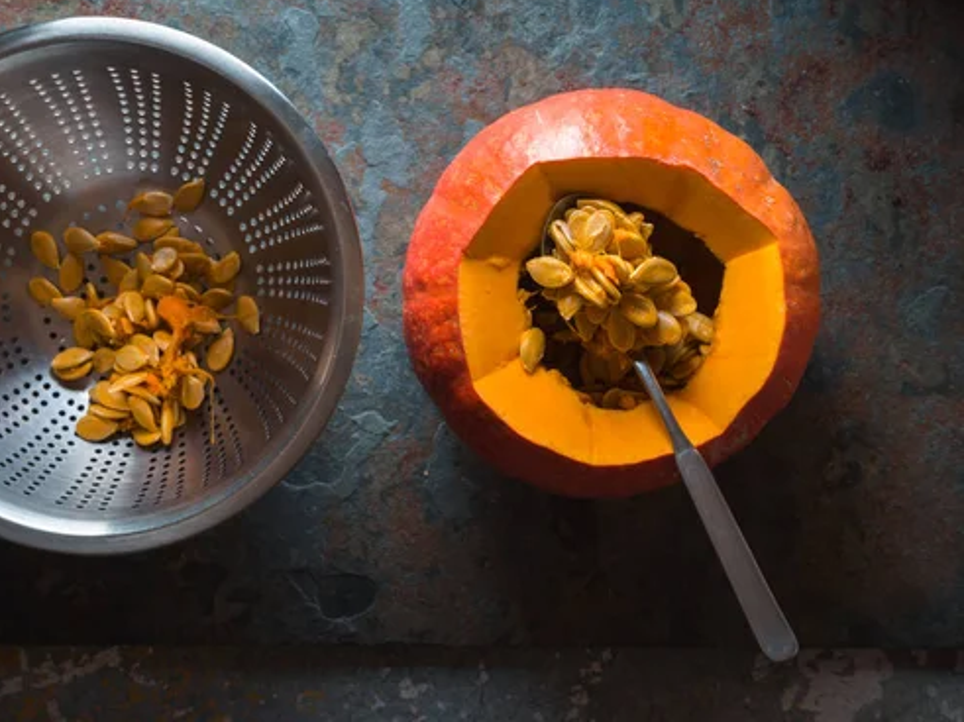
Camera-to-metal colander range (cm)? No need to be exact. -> Somewhere near 89 cm.
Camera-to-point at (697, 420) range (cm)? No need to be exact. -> Somewhere near 80 cm.
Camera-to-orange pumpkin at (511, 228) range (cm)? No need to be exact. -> Somewhere near 79 cm.
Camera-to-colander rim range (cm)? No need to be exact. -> Somewhere near 80 cm.
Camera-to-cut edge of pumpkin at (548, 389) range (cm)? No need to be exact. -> Somewhere near 79 cm.
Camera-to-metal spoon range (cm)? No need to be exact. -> Somewhere near 80 cm.
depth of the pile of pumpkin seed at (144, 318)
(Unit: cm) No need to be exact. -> Close to 88 cm.
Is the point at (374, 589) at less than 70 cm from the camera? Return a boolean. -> False
